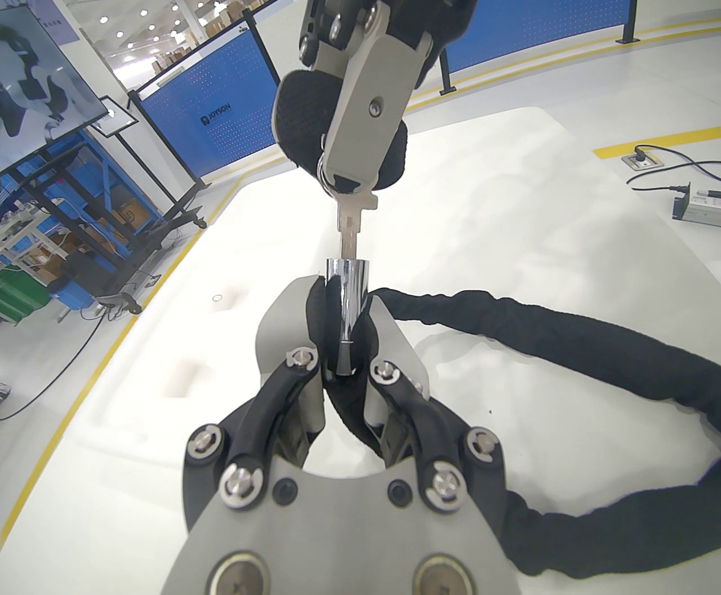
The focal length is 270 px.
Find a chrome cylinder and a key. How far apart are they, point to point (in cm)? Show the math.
Chrome cylinder: at (346, 278), depth ~ 11.0 cm
Key: at (351, 205), depth ~ 11.0 cm
Offset in the image plane ~ 3.0 cm
Depth offset = 11.0 - 11.0 = 0.0 cm
Straight-line distance = sqrt(offset in the image plane**2 + depth offset**2) = sqrt(3.0**2 + 0.0**2) = 3.0 cm
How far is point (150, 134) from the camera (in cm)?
287.2
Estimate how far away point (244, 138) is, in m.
2.945
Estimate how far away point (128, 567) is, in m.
0.165
